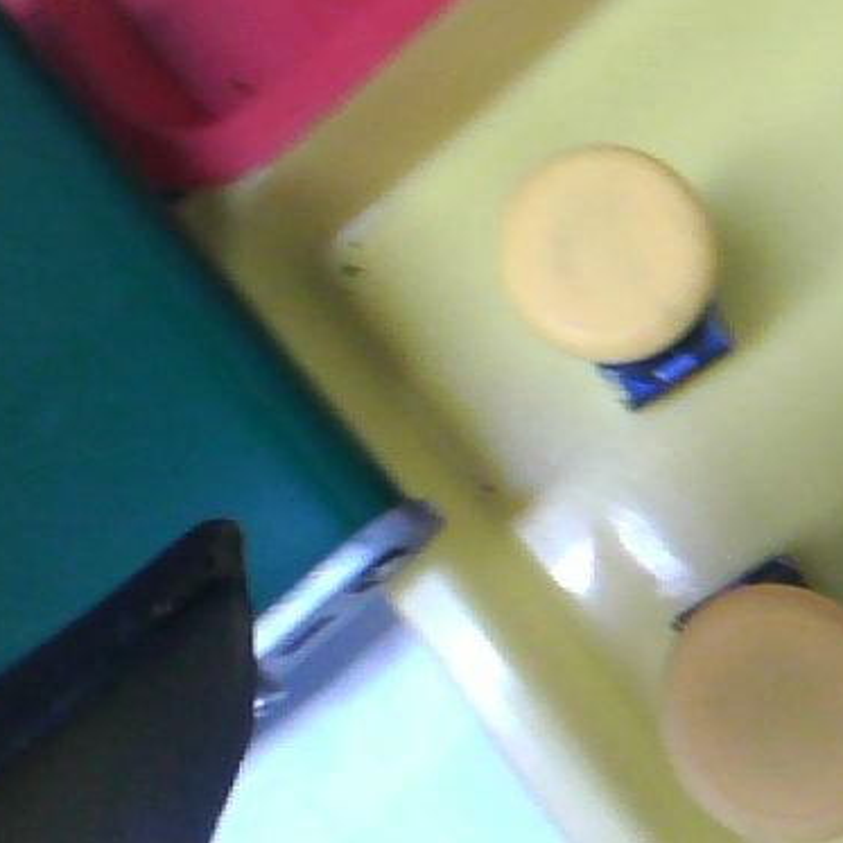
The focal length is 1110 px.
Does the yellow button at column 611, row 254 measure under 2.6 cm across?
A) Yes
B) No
B
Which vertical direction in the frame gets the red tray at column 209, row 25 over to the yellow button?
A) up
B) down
B
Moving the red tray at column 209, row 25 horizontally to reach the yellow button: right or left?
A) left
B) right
B
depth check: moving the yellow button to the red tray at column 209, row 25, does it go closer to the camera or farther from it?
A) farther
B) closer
A
